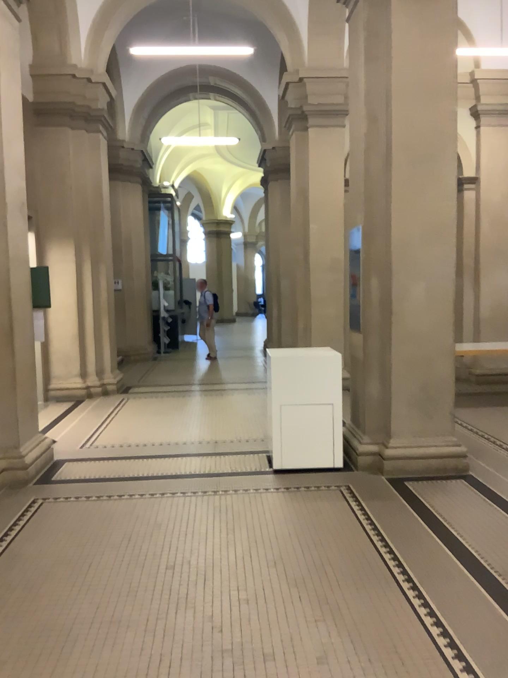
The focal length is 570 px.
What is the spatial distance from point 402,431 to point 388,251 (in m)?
1.51

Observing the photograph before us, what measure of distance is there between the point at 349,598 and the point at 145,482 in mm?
2185

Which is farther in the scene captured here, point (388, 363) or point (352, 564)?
point (388, 363)

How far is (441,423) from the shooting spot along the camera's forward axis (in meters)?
4.76

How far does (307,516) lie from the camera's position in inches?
152

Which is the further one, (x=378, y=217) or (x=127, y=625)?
(x=378, y=217)

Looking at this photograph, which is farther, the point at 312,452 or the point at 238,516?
the point at 312,452

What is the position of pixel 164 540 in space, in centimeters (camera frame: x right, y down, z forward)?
(-55, 129, 351)

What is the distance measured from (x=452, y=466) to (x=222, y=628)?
2736mm

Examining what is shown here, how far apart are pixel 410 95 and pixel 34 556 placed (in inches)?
169

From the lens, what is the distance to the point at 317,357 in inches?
189

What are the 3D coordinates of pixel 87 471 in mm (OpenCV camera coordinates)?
(-1392, 1175, 4773)

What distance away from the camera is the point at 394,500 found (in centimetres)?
411

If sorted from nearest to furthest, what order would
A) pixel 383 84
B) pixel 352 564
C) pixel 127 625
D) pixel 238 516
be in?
pixel 127 625 < pixel 352 564 < pixel 238 516 < pixel 383 84

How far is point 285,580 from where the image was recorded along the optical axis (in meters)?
3.02

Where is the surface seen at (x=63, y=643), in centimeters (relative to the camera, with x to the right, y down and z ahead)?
(-84, 138, 252)

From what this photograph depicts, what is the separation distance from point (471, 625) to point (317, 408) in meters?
2.30

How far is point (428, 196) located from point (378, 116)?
80cm

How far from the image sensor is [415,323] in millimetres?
4668

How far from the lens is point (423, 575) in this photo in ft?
9.98

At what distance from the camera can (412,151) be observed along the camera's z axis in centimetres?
457

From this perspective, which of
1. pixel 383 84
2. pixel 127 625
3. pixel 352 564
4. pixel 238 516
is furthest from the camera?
pixel 383 84

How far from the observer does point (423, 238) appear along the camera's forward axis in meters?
4.62
